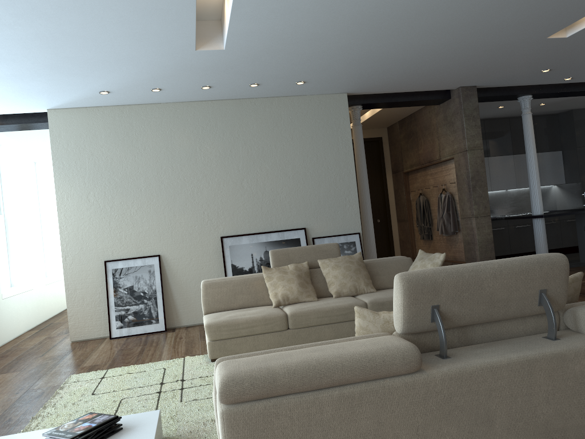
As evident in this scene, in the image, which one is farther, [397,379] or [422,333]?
[422,333]

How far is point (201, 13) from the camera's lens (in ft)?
15.9

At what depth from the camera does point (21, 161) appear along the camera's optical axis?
834cm

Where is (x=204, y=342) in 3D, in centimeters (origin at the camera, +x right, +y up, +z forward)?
(-97, -136, 560)

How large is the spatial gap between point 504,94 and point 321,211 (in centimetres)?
364

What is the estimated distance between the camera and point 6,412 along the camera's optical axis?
3852 millimetres

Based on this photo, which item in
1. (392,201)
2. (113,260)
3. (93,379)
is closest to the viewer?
(93,379)

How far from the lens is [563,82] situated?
26.3ft

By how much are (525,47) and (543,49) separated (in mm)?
319

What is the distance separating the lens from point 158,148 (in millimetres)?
6736

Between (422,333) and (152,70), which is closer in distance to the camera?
(422,333)

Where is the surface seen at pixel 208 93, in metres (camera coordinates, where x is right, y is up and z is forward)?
(-1.08, 1.63, 6.55)

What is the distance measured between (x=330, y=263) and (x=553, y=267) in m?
3.34

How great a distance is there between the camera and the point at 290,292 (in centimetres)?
512

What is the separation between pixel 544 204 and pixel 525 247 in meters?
1.63

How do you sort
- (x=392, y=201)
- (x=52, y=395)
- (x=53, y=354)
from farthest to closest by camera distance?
(x=392, y=201)
(x=53, y=354)
(x=52, y=395)

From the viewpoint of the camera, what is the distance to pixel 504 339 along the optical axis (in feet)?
7.35

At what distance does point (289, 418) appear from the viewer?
1765mm

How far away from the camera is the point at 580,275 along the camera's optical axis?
7.88 feet

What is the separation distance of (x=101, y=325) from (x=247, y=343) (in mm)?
2764

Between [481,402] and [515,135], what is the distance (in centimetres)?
1004

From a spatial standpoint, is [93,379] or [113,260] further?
[113,260]

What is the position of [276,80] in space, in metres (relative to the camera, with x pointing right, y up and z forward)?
(-0.20, 1.72, 6.28)
